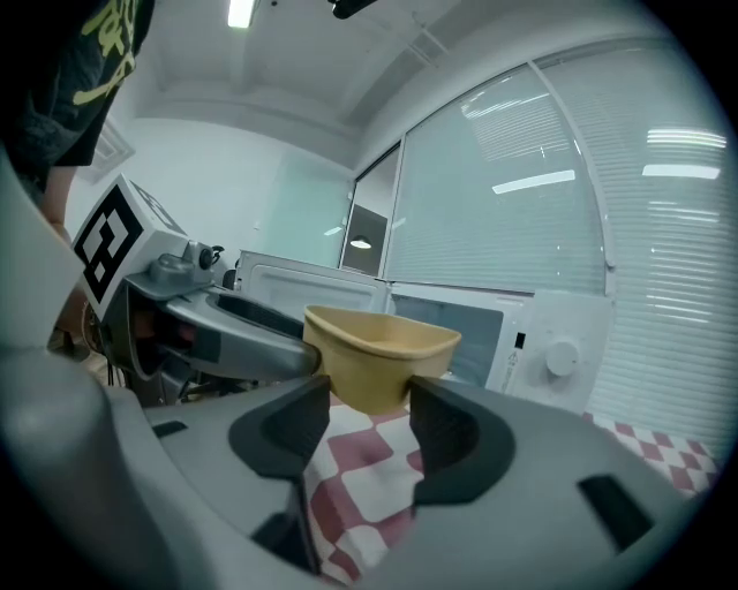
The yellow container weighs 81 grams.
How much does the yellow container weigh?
The yellow container weighs 81 grams.
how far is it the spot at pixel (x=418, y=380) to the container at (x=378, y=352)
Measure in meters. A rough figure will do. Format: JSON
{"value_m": 0.03}
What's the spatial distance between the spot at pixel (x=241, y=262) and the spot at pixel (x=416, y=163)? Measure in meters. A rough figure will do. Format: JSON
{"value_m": 1.22}
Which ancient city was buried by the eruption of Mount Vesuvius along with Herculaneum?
Pompeii
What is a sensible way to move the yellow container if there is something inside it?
Keep it upright and move it slowly so nothing spills.
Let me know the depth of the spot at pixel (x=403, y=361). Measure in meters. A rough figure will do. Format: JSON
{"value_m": 0.09}
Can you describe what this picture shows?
A gripper holds a yellow container above a checked surface, in front of an open white appliance with a knob, in a room with glass panels and blinds.
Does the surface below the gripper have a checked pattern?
Yes, it does.
